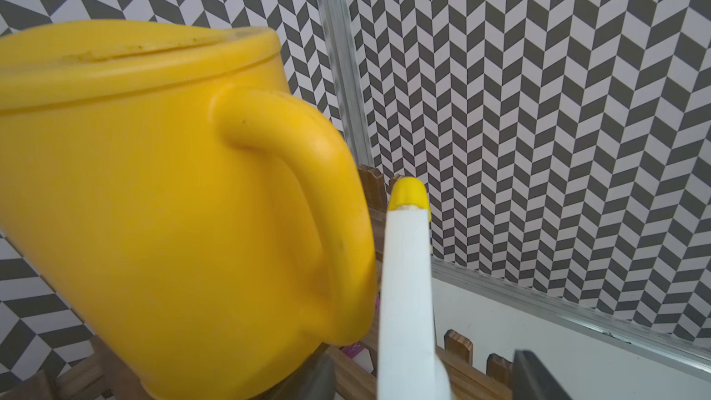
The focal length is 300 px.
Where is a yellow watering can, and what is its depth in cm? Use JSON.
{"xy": [127, 202], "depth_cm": 8.0}
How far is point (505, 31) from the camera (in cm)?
37.7
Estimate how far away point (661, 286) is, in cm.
41.9
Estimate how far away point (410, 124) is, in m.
0.519
